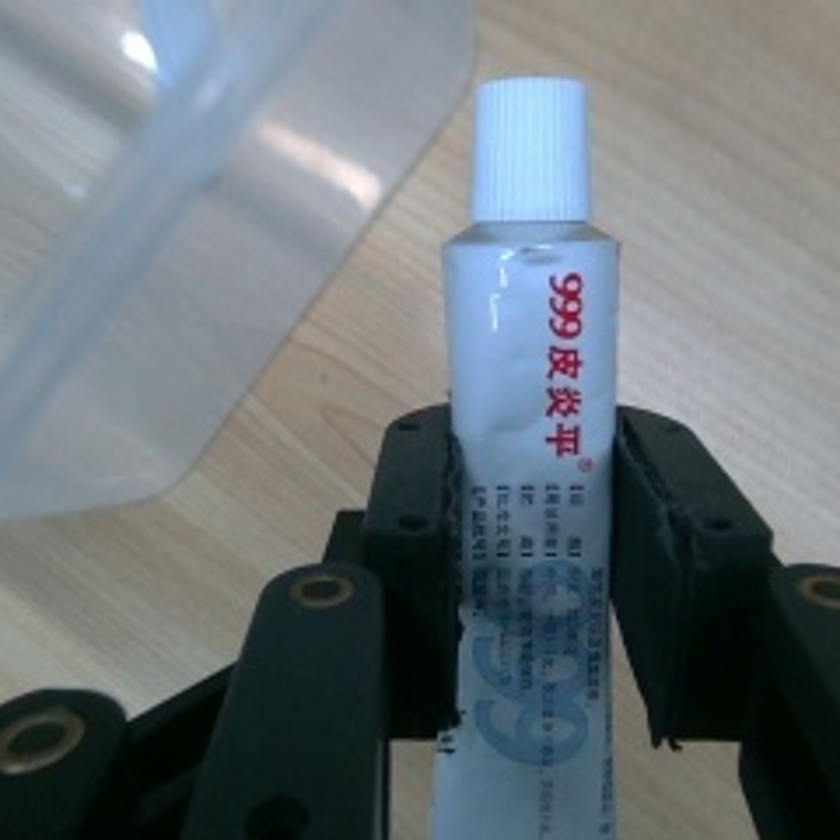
* **the white cap_width (inches):** 0.5
* **the tube depth value (inches):** 3.6
* **depth at the white cap (inches):** 3.6
